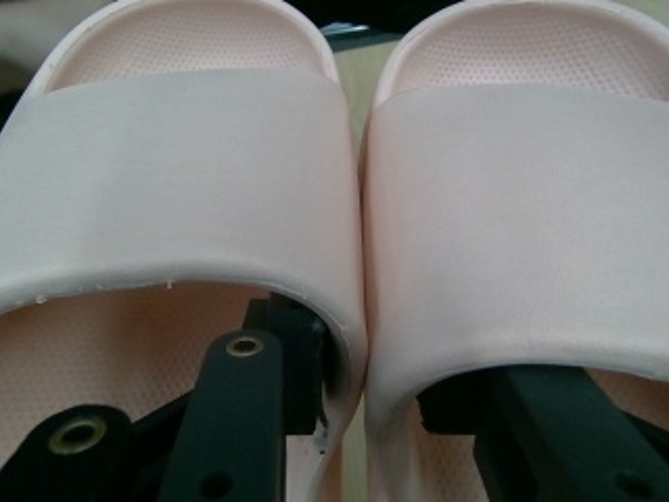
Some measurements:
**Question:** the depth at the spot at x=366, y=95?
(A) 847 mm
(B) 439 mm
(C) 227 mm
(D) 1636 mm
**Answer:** B

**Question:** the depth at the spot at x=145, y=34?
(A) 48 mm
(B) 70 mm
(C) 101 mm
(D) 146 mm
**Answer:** D

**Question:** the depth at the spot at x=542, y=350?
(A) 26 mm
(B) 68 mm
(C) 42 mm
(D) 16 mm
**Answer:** B

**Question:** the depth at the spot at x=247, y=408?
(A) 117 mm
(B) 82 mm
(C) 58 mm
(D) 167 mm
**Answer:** C

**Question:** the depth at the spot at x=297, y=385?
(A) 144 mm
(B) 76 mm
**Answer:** B

